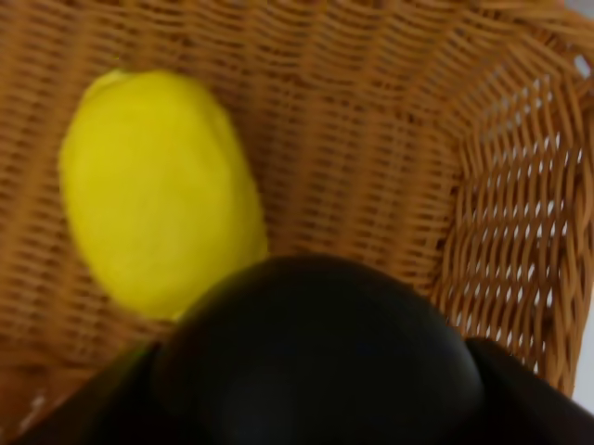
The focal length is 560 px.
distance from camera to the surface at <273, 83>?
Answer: I'd say 23.7 centimeters.
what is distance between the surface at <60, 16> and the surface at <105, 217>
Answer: Close to 10.9 centimeters.
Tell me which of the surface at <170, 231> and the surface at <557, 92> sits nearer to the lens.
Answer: The surface at <170, 231> is the nearer one.
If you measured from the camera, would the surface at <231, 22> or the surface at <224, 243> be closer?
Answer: The surface at <224, 243>, I think.
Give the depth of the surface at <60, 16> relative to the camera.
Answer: I'd say 22.6 centimeters.
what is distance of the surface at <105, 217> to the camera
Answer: Roughly 16.5 centimeters.
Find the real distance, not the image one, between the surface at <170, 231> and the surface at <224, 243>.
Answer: About 1.6 centimeters.
